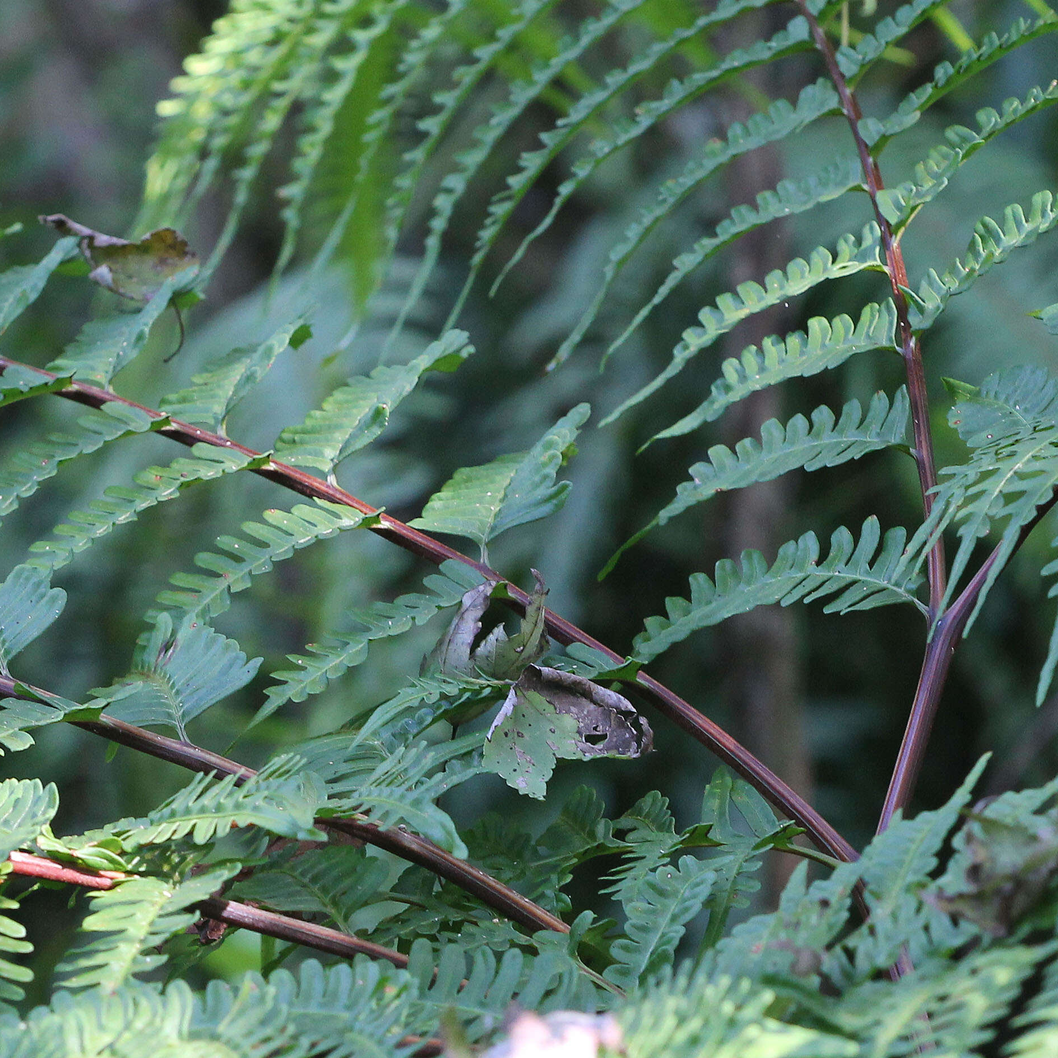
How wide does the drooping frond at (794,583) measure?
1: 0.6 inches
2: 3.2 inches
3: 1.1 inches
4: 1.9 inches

1

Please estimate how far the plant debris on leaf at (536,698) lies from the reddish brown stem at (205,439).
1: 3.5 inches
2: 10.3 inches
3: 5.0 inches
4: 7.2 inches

3

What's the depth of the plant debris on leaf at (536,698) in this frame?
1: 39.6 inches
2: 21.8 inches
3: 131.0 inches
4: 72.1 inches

2

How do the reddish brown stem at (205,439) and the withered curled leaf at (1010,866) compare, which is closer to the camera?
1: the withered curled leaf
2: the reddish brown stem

1

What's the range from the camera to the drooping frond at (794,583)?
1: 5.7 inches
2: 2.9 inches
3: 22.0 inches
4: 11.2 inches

3

